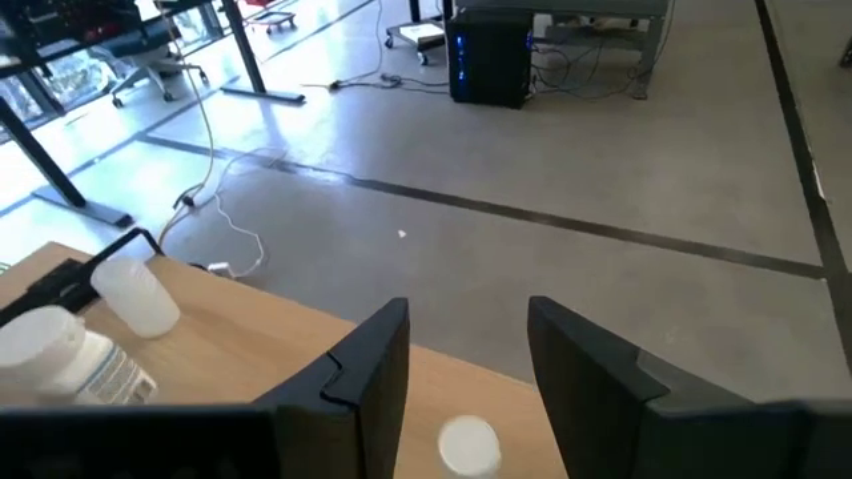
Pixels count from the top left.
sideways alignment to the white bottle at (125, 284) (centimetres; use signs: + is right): -22.2
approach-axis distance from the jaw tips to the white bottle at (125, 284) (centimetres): 16.7
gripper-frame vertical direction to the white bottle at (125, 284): down
